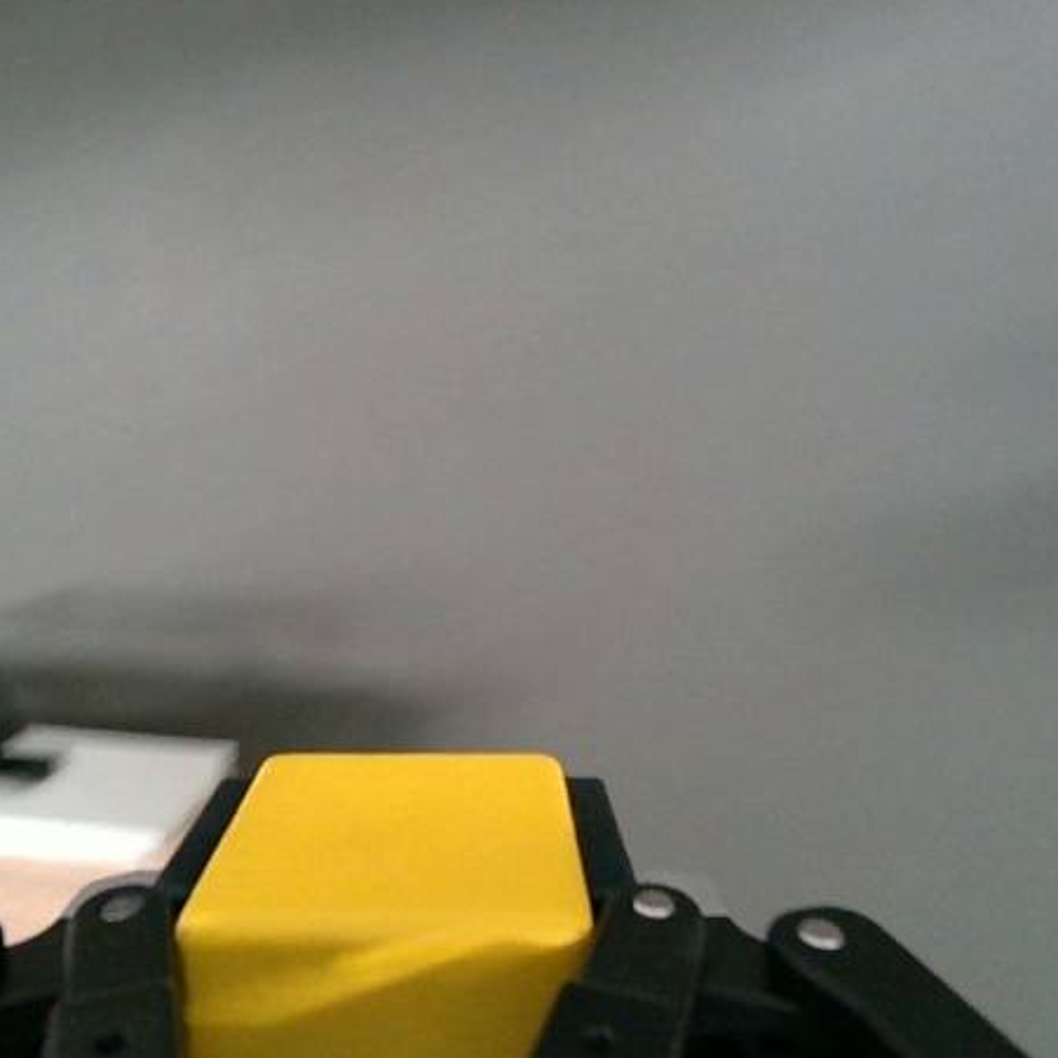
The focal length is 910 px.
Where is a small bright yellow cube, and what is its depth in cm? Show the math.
Pixel: (385, 923)
Endpoints: (181, 916), (589, 916)
Span in the image = 589 − 181 = 408 px
True span ≈ 4.7 cm
Distance = focal length × true span / span in the image = 910 × 4.7 / 408 = 10.5 cm
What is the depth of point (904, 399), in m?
0.435
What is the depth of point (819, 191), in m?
0.416
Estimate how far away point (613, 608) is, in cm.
47.7
